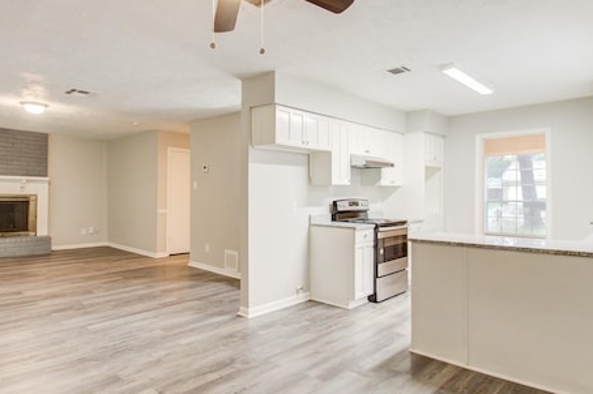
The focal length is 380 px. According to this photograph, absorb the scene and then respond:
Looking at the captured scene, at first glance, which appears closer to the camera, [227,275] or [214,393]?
[214,393]

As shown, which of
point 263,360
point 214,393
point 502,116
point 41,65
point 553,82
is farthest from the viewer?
point 502,116

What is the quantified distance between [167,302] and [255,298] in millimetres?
1198

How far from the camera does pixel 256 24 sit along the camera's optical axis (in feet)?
9.43

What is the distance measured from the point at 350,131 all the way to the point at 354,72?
41.2 inches

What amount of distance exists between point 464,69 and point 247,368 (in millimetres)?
3532

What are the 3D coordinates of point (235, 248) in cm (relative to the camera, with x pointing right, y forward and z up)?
(-98, 605, -82)

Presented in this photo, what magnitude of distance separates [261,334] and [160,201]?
4.93 meters

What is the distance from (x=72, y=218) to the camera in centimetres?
869

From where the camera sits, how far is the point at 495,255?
2.92 meters

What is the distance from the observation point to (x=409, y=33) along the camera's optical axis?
313 centimetres

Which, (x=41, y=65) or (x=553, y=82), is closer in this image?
(x=41, y=65)

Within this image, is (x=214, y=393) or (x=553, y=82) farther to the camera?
(x=553, y=82)

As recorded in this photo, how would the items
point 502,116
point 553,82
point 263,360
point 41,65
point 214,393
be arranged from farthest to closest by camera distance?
1. point 502,116
2. point 553,82
3. point 41,65
4. point 263,360
5. point 214,393

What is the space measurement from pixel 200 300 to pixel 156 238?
3.44 m

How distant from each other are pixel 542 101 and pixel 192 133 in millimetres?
5403

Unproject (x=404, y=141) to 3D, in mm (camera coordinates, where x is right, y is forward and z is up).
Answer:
(1664, 6159, 874)

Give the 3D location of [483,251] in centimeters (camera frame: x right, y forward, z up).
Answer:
(138, 297, -40)

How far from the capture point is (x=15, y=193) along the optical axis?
770 cm

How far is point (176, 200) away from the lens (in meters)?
8.01

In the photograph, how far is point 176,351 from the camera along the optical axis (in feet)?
10.4

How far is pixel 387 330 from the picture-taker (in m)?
3.85

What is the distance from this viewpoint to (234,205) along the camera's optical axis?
6081 millimetres
